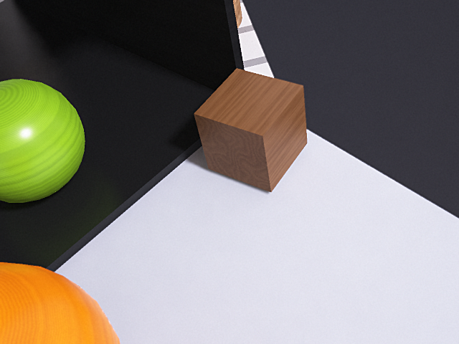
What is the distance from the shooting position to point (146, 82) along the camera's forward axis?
33.4 cm

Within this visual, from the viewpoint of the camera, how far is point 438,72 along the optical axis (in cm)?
131.9

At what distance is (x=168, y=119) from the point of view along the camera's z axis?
0.307 m

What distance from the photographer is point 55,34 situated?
0.393m

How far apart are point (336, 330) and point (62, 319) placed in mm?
107

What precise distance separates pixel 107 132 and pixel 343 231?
144 mm

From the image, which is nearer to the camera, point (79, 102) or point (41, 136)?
point (41, 136)

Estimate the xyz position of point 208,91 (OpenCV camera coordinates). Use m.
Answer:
(-0.012, -0.047, 0.319)

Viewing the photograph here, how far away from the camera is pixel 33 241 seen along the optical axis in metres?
0.260

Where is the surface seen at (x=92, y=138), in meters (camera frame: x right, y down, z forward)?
(-0.077, -0.019, 0.306)

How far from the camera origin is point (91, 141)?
0.304m

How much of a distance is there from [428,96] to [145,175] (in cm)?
112.2

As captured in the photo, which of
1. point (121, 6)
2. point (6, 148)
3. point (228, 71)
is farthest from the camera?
point (121, 6)

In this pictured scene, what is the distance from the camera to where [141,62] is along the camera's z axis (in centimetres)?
35.0

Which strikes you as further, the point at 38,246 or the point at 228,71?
the point at 228,71

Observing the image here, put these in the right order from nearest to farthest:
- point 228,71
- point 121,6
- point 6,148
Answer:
point 6,148
point 228,71
point 121,6

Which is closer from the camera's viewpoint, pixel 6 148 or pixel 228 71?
pixel 6 148

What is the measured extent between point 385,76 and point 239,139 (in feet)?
3.851

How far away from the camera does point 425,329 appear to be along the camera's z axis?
209 mm

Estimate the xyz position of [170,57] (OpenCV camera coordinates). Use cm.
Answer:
(-3.6, -6.9, 33.0)

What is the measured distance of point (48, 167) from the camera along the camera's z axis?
249 millimetres

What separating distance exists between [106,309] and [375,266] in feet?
0.385

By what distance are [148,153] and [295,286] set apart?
10.9 cm
